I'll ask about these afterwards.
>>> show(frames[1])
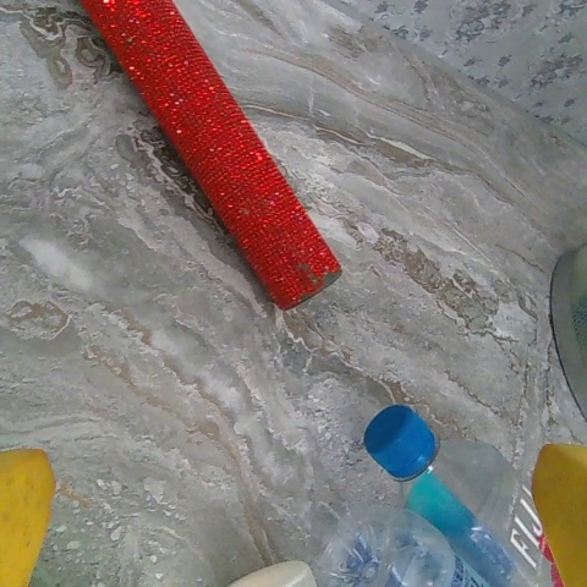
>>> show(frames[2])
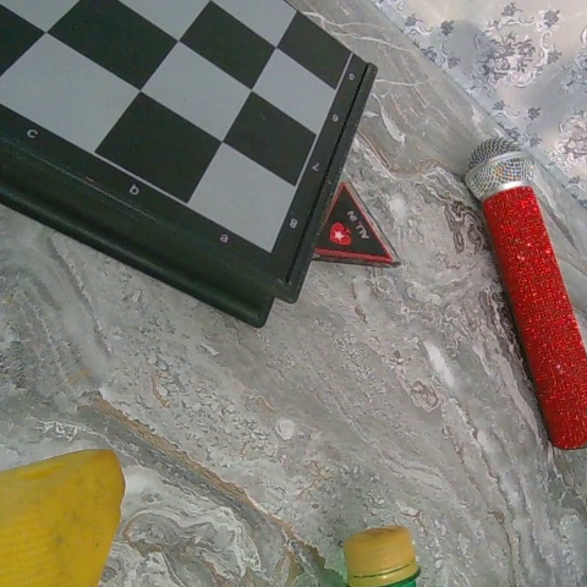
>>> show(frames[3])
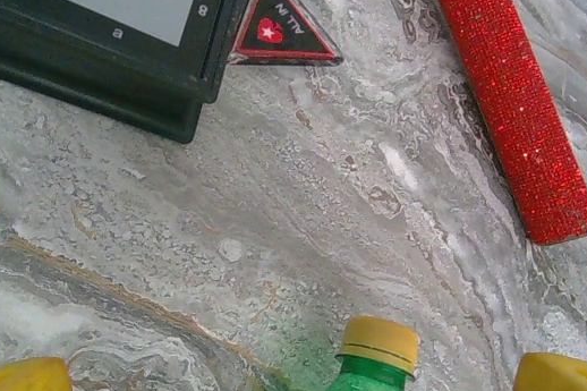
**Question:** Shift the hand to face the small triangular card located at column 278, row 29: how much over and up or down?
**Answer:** 0.006 m to the left, then 0.058 m up.

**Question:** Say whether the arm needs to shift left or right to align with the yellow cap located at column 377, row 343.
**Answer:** Right.

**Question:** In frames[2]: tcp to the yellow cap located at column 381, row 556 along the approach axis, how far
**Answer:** 0.062 m.

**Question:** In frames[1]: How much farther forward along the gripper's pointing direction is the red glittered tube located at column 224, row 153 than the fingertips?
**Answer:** 0.163 m.

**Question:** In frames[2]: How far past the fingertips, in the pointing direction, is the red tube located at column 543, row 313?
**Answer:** 0.227 m.

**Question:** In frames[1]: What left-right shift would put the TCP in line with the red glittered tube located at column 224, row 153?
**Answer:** 0.031 m to the left.

